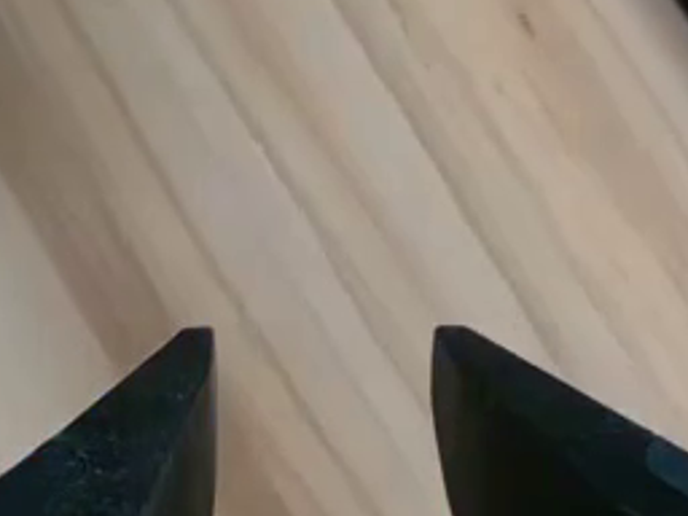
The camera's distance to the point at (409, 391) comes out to 337 millimeters.
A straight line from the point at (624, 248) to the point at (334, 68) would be 137 millimeters long.
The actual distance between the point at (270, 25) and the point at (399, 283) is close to 112 millimeters.
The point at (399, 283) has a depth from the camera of 341 millimeters.
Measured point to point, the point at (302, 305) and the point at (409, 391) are 52 millimeters apart.
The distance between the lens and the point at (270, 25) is 339 millimeters.
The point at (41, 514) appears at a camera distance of 61 millimeters.
